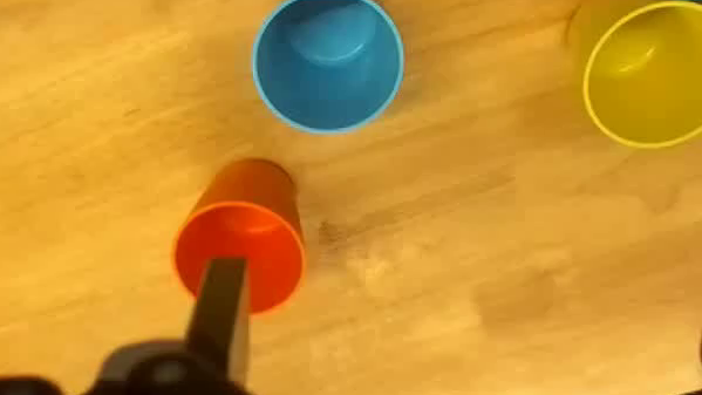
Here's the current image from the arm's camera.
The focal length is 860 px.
Estimate the camera's range to the red cup at 250,189. Answer "unknown" if you can't see it.
Answer: 49.6 cm
Give the pixel coordinates of a blue cup. Answer "unknown" if you can't see it.
Answer: 328,60
Can you see the yellow cup? Answer yes or no.
Answer: yes
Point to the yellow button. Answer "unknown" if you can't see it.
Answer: unknown
